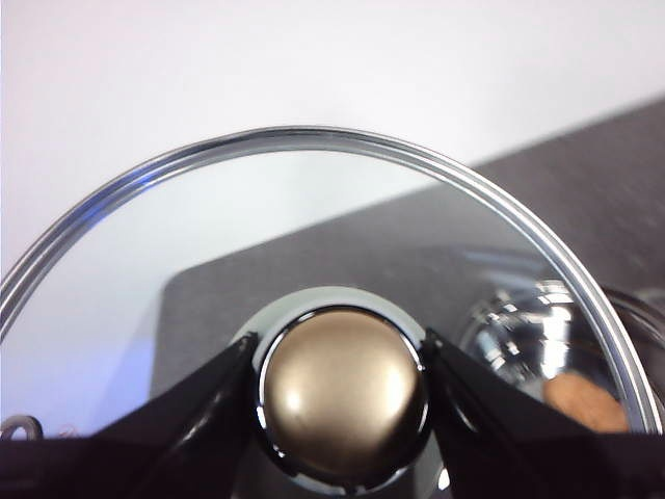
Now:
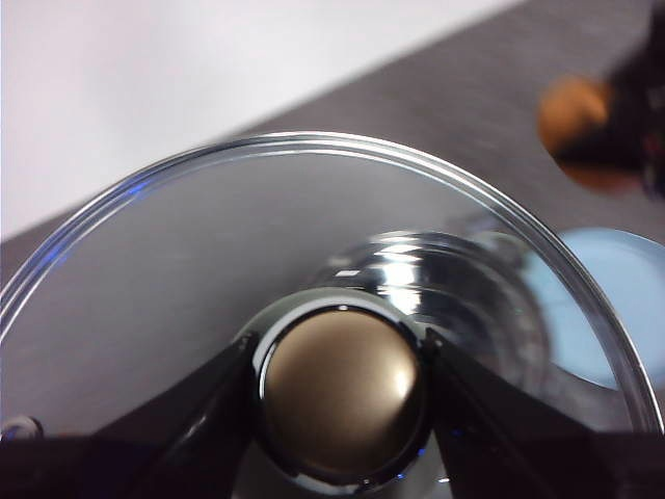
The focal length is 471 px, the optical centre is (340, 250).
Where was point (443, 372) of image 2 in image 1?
on the gripper
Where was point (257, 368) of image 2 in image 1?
moved
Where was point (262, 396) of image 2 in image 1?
moved
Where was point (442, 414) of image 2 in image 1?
on the gripper
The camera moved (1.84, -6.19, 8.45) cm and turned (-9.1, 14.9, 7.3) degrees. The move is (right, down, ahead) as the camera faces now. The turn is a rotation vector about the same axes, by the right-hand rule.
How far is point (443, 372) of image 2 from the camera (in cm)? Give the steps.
Same point in image 1: it moves with the camera, so can't triangulate
Depth ≈ 10.9 cm
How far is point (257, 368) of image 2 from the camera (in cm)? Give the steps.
Same point in image 1: it moved, so can't triangulate
Depth ≈ 11.2 cm
